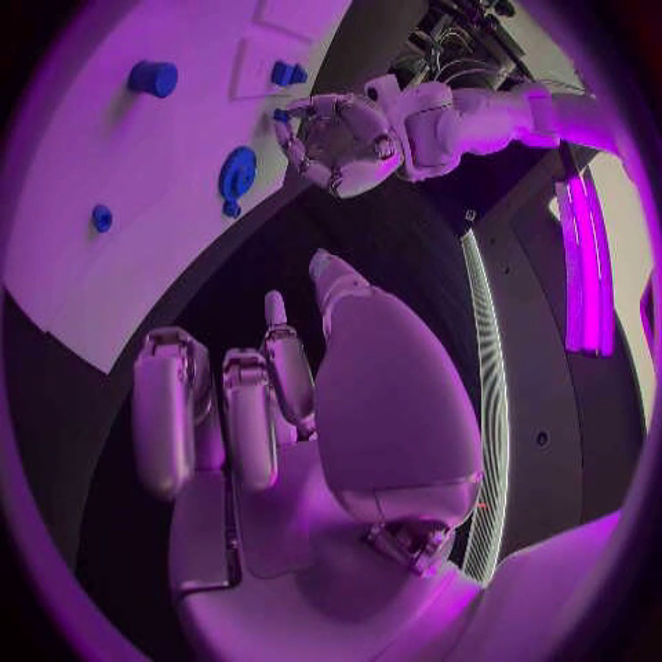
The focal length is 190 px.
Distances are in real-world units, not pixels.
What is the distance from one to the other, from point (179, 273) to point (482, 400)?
8.038 ft

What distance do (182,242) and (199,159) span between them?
0.083 m

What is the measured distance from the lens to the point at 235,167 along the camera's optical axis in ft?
0.573

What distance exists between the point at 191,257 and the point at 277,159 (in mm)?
196

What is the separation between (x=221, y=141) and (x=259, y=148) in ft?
0.261

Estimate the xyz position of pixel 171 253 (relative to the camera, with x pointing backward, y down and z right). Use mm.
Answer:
(-166, -73, -181)

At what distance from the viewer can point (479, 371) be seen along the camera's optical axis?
1713mm

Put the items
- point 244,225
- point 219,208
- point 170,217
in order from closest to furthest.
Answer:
1. point 170,217
2. point 219,208
3. point 244,225

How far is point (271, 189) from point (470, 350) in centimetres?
227.5

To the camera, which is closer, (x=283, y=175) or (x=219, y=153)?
(x=219, y=153)

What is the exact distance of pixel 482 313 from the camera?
203.4 cm

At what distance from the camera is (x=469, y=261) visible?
8.343 feet

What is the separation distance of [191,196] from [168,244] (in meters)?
0.050

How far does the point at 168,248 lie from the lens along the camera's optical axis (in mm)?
158

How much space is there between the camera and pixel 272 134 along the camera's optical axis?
20.5 centimetres

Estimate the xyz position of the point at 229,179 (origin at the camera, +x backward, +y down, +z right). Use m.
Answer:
(-0.180, -0.147, -0.117)

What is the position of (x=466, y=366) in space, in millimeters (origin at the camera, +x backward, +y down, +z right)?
(-1576, 292, 1445)

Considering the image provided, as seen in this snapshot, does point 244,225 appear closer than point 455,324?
Yes

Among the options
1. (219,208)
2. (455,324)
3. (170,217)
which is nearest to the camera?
(170,217)

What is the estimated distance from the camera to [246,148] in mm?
175

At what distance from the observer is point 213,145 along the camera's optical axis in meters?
0.134

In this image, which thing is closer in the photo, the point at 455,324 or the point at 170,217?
the point at 170,217

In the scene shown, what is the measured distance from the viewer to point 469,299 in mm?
2130
